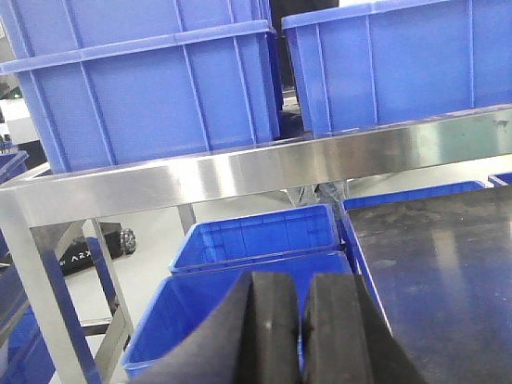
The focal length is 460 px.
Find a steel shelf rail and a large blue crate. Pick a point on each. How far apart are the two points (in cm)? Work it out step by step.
Steel shelf rail: at (40, 206), depth: about 61.1 cm
Large blue crate: at (192, 92), depth: about 61.1 cm
Offset in the image plane: about 25.1 cm
Depth offset = 61.1 - 61.1 = 0.0 cm
Total distance = sqrt(offset in the image plane^2 + depth offset^2) = sqrt(25.1^2 + 0.0^2) = 25.1 cm
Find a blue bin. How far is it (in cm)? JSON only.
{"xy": [390, 60], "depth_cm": 62.0}
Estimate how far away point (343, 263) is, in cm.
106.0
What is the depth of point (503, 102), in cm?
64.1
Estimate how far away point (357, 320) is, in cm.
9.8
